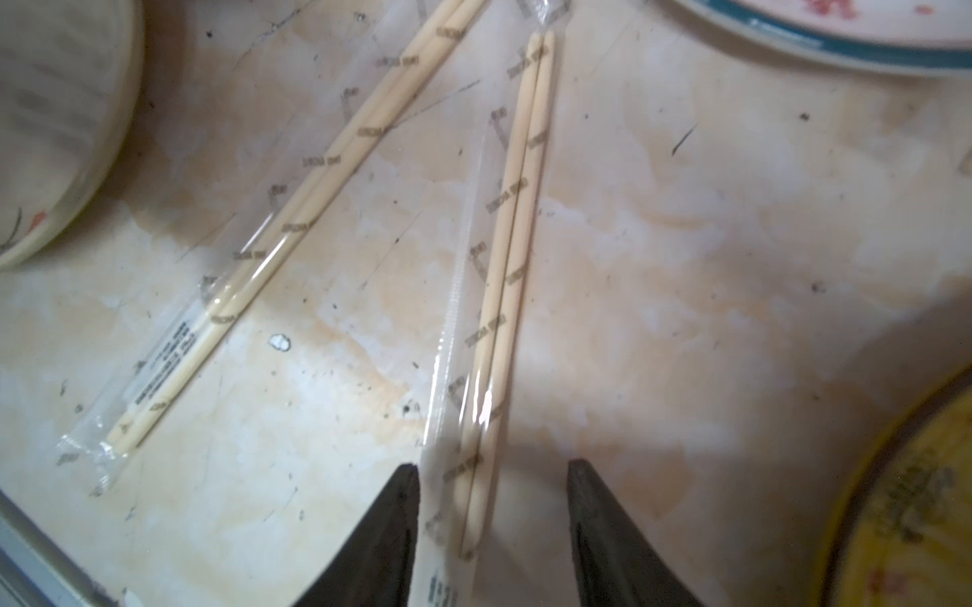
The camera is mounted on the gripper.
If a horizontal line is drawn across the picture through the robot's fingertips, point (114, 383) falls above it.
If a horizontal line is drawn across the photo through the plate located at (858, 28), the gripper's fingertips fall below it.
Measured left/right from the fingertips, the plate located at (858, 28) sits 9 cm right.
